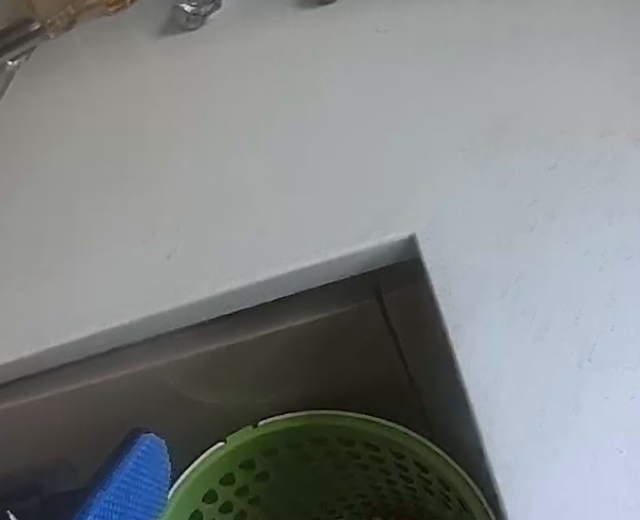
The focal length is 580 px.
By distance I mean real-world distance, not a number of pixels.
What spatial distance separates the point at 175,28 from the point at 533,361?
19.62 inches

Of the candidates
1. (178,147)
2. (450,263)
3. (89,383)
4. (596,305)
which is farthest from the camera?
(178,147)

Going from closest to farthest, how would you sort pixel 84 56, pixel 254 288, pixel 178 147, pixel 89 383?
1. pixel 254 288
2. pixel 89 383
3. pixel 178 147
4. pixel 84 56

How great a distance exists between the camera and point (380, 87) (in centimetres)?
38.4

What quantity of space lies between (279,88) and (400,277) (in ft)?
0.605

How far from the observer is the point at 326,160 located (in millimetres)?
351

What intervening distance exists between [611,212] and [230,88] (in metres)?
0.300

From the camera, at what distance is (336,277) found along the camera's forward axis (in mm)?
309

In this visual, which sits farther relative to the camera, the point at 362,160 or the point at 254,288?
the point at 362,160

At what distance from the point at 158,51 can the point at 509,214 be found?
40.3 cm

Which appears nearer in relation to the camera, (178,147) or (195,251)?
(195,251)

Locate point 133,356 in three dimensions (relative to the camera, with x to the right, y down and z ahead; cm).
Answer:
(-12.2, 6.1, 36.1)

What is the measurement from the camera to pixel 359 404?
0.446 m

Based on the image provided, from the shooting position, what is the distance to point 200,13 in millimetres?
553

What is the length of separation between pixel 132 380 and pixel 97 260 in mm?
84

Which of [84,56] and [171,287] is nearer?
[171,287]

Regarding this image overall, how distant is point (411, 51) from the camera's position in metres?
0.402

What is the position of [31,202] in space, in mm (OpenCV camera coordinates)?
(-239, -47, 437)

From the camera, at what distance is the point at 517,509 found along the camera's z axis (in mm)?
196

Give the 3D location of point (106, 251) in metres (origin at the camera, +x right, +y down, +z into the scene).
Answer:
(-0.140, -0.005, 0.363)

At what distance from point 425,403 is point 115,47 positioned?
484 mm

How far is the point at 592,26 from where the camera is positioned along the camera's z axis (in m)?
0.368

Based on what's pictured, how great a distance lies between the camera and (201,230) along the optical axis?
0.346 metres
